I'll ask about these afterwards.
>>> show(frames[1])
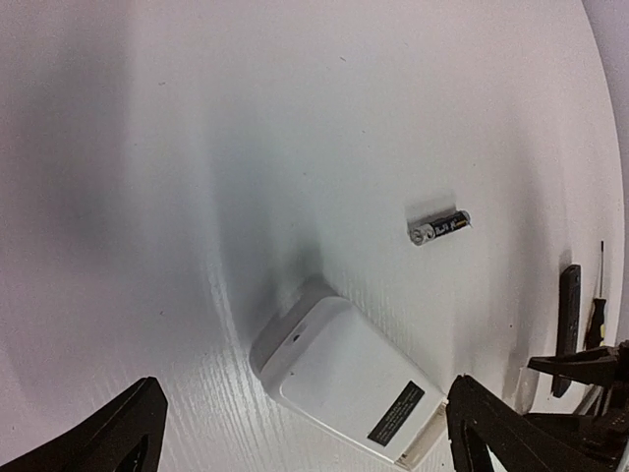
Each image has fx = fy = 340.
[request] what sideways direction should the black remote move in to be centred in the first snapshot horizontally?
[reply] left
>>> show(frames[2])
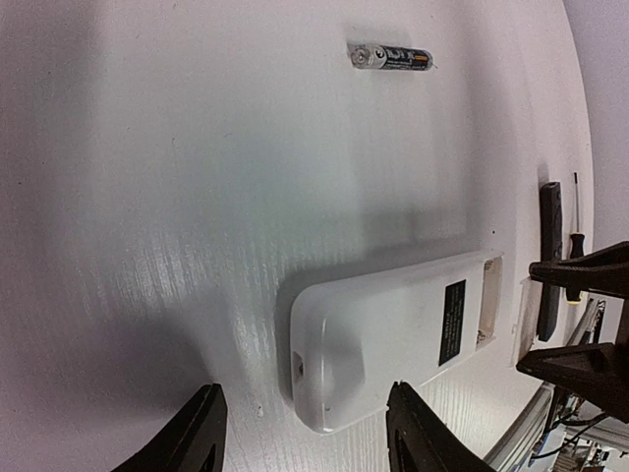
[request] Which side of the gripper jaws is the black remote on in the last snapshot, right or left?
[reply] right
